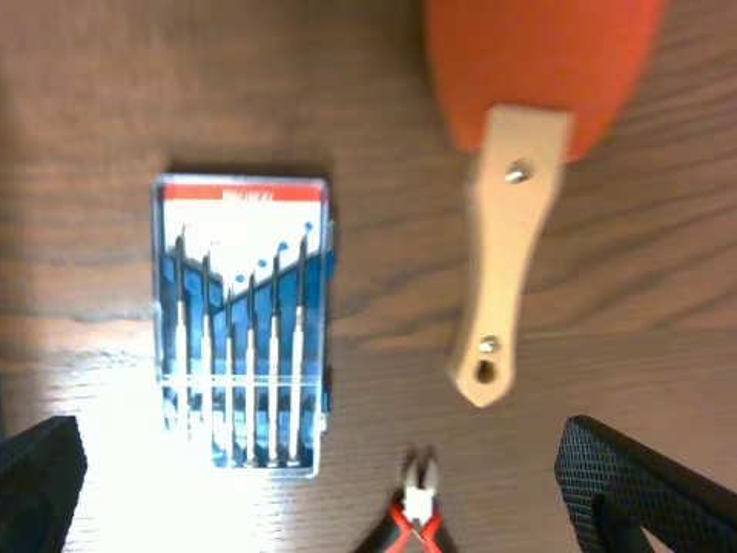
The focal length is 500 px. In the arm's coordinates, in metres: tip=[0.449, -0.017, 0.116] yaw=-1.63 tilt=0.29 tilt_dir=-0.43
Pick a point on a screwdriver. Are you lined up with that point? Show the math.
Screwdriver: at (251, 297)
Where the gripper would land: (287, 308)
Error right in the picture ≈ -0.016 m
Error up in the picture ≈ 0.005 m
Picture right, in the arm's axes = (cos(yaw), sin(yaw)) = (cos(-1.63), sin(-1.63)) = (-0.059, -0.998)
Picture up, in the arm's axes = (-sin(yaw), cos(yaw)) = (0.998, -0.059)
Move = error right × picture right + error up × picture up = -0.016 × (-0.059, -0.998) + 0.005 × (0.998, -0.059) = (0.006, 0.016) m
Target = tip + move = (0.449, -0.017) + (0.006, 0.016) = (0.455, -0.001) m
Length of the move = √(0.006² + 0.016²) = 0.017 m
Lined up (within 0.02 m)? 0.017 < 0.02, so yes
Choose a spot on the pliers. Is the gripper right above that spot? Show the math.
Pliers: at (415, 515)
Where the gripper would land: (287, 308)
Error right in the picture ≈ 0.062 m
Error up in the picture ≈ -0.106 m
Picture right, in the arm's axes = (cos(yaw), sin(yaw)) = (cos(-1.63), sin(-1.63)) = (-0.059, -0.998)
Picture up, in the arm's axes = (-sin(yaw), cos(yaw)) = (0.998, -0.059)
Move = error right × picture right + error up × picture up = 0.062 × (-0.059, -0.998) + (-0.106) × (0.998, -0.059) = (-0.109, -0.056) m
Target = tip + move = (0.449, -0.017) + (-0.109, -0.056) = (0.340, -0.073) m
Length of the move = √((-0.109)² + (-0.056)²) = 0.123 m
Lined up (within 0.02 m)? 0.123 ≥ 0.02, so no
